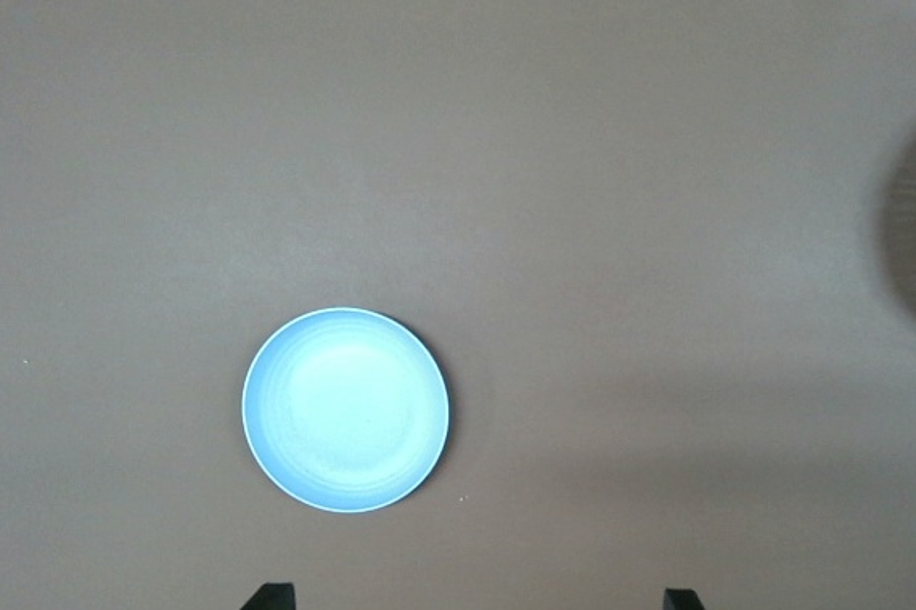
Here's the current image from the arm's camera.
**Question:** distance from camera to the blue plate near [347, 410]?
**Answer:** Depth: 61.5 centimetres.

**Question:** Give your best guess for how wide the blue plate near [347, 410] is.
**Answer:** About 20.0 centimetres, judging by the image.

